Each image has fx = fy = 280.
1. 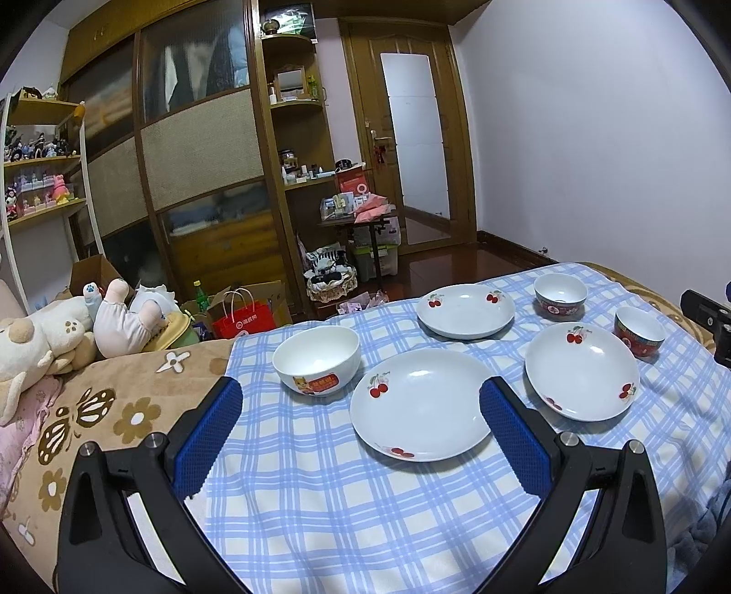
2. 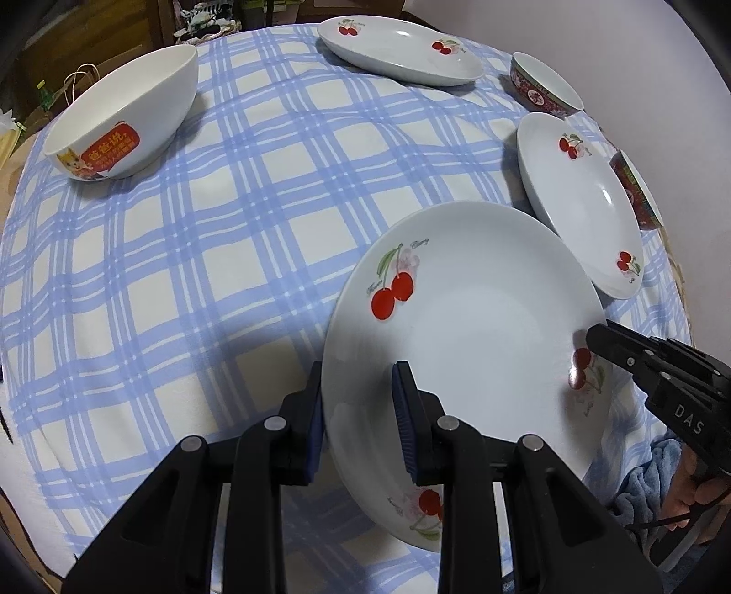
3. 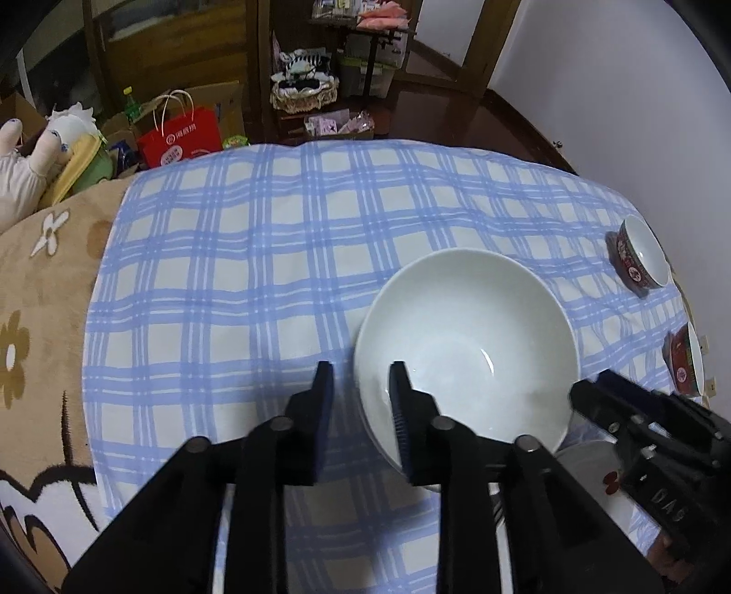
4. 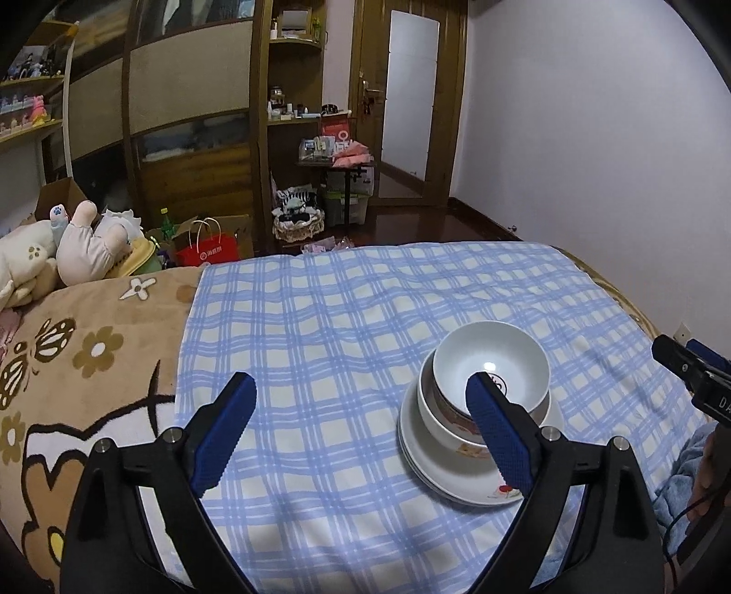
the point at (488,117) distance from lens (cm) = 163
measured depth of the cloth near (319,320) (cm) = 42
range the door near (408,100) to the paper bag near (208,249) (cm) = 179
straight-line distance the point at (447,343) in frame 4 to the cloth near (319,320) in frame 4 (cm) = 21
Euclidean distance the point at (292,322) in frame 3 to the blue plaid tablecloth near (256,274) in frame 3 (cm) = 5
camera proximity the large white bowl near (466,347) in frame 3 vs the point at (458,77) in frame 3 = large white bowl near (466,347) in frame 3
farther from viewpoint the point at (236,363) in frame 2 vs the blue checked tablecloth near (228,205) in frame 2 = blue checked tablecloth near (228,205) in frame 2
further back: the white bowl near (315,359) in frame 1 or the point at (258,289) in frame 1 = point at (258,289) in frame 1
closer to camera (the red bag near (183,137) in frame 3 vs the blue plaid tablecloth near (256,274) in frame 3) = blue plaid tablecloth
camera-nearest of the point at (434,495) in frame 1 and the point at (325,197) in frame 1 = point at (434,495) in frame 1
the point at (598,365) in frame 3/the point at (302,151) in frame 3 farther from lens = point at (302,151) in frame 3
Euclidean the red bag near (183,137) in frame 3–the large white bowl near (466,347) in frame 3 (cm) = 82
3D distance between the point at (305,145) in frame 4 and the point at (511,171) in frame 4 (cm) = 135
